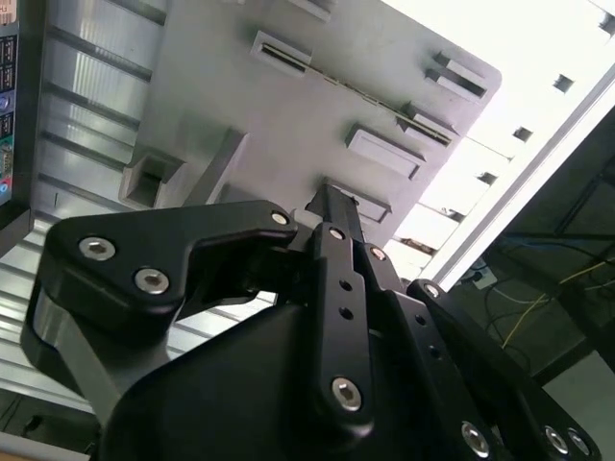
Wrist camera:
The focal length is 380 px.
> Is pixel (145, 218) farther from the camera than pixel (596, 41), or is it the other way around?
Pixel (596, 41).
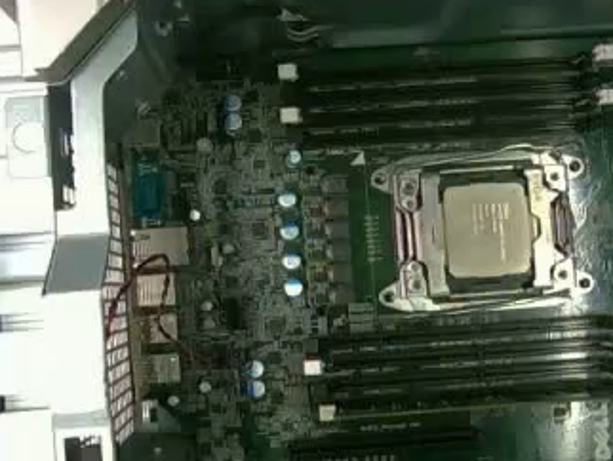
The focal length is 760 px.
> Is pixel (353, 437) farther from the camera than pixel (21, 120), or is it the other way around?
Pixel (353, 437).
